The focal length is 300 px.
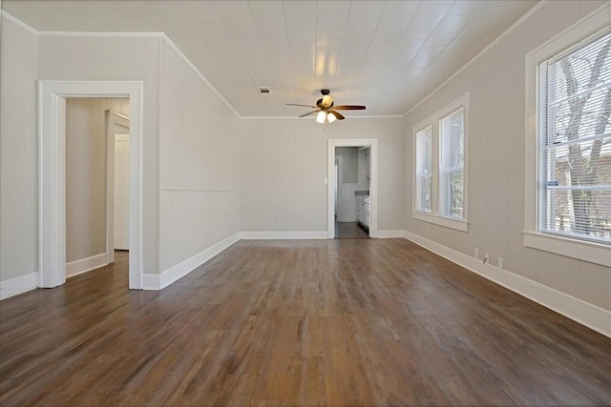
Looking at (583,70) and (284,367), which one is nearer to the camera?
(284,367)

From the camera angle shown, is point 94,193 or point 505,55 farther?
point 94,193

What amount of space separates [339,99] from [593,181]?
392 centimetres

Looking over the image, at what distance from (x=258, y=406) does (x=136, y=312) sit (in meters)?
1.65

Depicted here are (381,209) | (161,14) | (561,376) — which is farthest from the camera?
(381,209)

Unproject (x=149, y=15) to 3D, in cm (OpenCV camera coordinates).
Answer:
(-147, -177, 279)

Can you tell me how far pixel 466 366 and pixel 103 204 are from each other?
4.53 meters

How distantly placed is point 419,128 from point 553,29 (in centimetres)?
319

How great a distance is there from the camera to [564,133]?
249cm

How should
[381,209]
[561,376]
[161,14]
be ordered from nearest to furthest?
[561,376] < [161,14] < [381,209]

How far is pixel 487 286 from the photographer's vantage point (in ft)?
10.3

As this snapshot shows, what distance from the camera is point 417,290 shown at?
306cm

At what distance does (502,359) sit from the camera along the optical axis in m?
1.77

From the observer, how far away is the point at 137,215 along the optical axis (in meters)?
3.09

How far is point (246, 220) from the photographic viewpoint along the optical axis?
21.8 ft

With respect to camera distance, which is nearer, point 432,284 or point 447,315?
point 447,315

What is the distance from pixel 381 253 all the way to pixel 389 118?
126 inches

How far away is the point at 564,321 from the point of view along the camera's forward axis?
2.28 meters

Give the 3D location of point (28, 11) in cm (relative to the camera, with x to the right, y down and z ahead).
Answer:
(-257, -177, 275)

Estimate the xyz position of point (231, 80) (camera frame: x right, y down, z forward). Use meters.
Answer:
(-1.10, -1.82, 4.41)

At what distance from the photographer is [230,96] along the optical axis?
17.0ft

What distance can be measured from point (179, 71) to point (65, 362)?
3.08m

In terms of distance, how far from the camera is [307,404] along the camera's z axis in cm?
139
